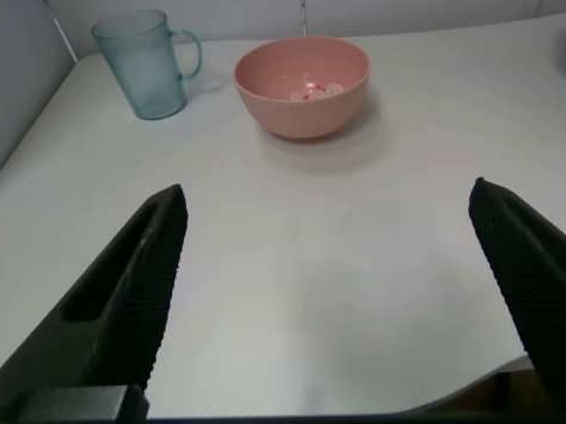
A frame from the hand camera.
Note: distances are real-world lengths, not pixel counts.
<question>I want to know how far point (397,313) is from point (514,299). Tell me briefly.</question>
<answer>Roughly 19.0 cm.</answer>
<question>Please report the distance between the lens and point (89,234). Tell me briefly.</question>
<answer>36.6 cm, roughly.</answer>
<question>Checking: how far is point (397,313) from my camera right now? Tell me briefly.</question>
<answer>27.6 cm or so.</answer>
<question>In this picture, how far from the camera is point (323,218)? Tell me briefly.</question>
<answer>34.8 cm.</answer>
